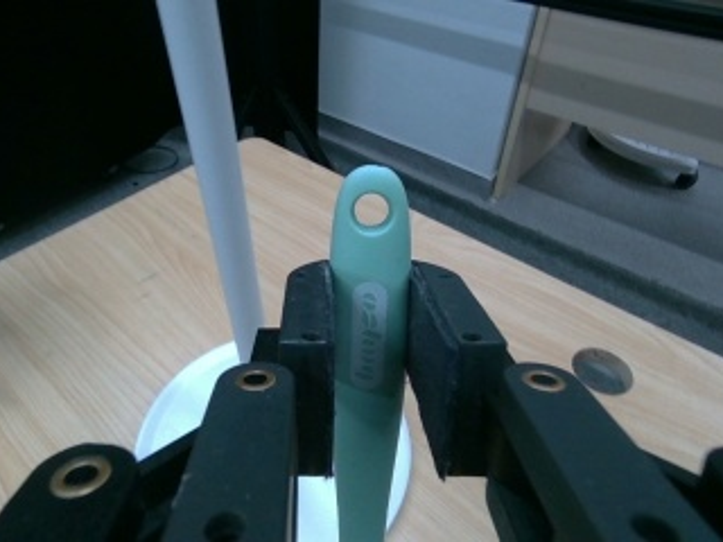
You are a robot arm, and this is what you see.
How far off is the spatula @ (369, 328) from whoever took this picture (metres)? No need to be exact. 0.1 m.
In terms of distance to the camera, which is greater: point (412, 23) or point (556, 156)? Point (556, 156).
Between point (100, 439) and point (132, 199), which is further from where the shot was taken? Point (132, 199).
